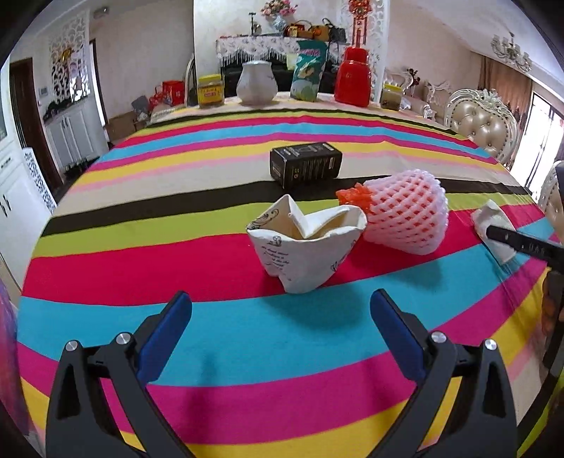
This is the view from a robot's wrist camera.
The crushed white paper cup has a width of 0.07 m.
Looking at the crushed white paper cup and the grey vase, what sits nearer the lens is the crushed white paper cup.
